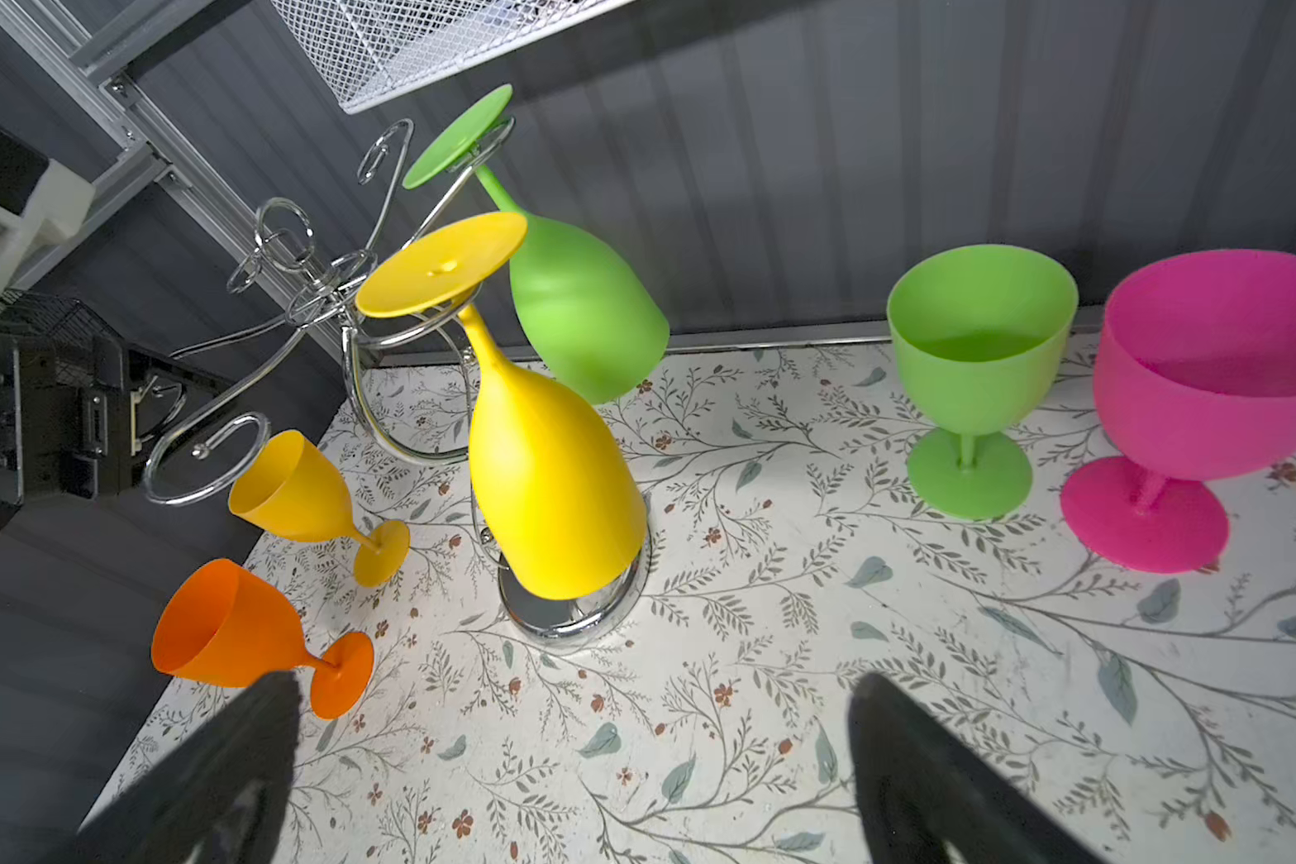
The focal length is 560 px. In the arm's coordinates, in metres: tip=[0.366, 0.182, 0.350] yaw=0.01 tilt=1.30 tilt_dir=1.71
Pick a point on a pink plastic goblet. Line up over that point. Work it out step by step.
Pink plastic goblet: pixel (1233, 364)
Spot straight below the gripper: below the image
Offset right in the image ≈ 0.269 m
Offset up in the image ≈ 0.172 m
Image right, in the arm's axes = (cos(yaw), sin(yaw)) = (cos(0.01), sin(0.01)) = (1.000, 0.010)
Image up, in the arm's axes = (-sin(yaw), cos(yaw)) = (-0.010, 1.000)
Move = offset right · image right + offset up · image up = 0.269 · (1.000, 0.010) + 0.172 · (-0.010, 1.000) = (0.267, 0.175) m
Target = tip + move = (0.366, 0.182) + (0.267, 0.175) = (0.633, 0.357) m
Distance to move = √(0.267² + 0.175²) = 0.319 m
Already lined up (within 0.02 m)? 0.319 ≥ 0.02, so no
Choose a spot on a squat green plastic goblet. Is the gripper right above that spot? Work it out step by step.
Squat green plastic goblet: pixel (985, 302)
Spot straight below the gripper: below the image
Offset right in the image ≈ 0.189 m
Offset up in the image ≈ 0.238 m
Image right, in the arm's axes = (cos(yaw), sin(yaw)) = (cos(0.01), sin(0.01)) = (1.000, 0.010)
Image up, in the arm's axes = (-sin(yaw), cos(yaw)) = (-0.010, 1.000)
Move = offset right · image right + offset up · image up = 0.189 · (1.000, 0.010) + 0.238 · (-0.010, 1.000) = (0.187, 0.240) m
Target = tip + move = (0.366, 0.182) + (0.187, 0.240) = (0.553, 0.422) m
Distance to move = √(0.187² + 0.240²) = 0.304 m
Lined up (within 0.02 m)? 0.304 ≥ 0.02, so no
